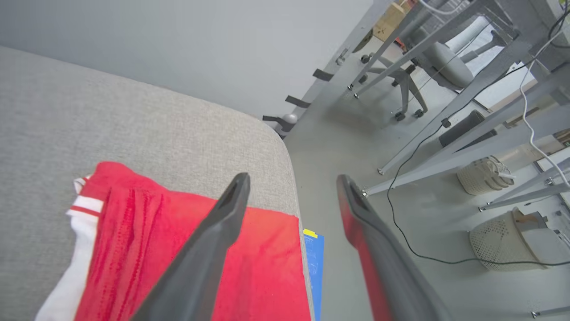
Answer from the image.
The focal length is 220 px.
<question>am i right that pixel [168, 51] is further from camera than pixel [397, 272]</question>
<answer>yes</answer>
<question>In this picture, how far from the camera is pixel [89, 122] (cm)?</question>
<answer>22 cm</answer>
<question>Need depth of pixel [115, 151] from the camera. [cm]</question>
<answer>22 cm</answer>
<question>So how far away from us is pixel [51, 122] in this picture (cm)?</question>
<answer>20 cm</answer>
